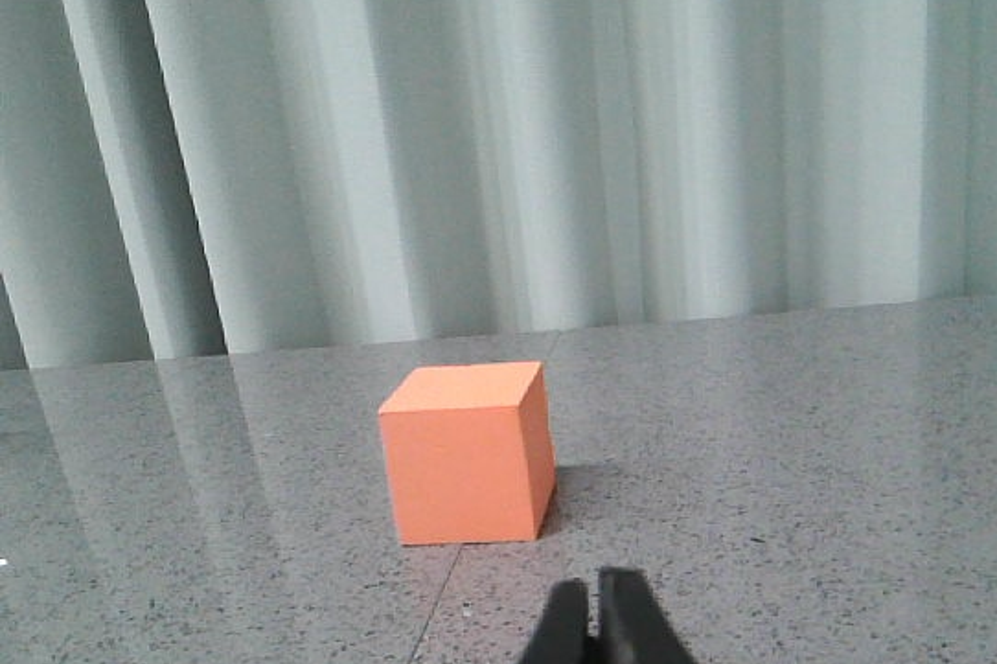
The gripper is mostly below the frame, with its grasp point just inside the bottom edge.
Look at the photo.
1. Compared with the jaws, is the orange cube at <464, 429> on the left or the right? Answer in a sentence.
Horizontally, the orange cube at <464, 429> is offset from the gripper to the left.
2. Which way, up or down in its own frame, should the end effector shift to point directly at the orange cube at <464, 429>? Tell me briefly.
You'd move down.
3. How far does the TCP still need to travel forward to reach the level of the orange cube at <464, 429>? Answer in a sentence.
Along the gripper's pointing direction, the orange cube at <464, 429> lies ahead of the fingertips by 0.245 m.
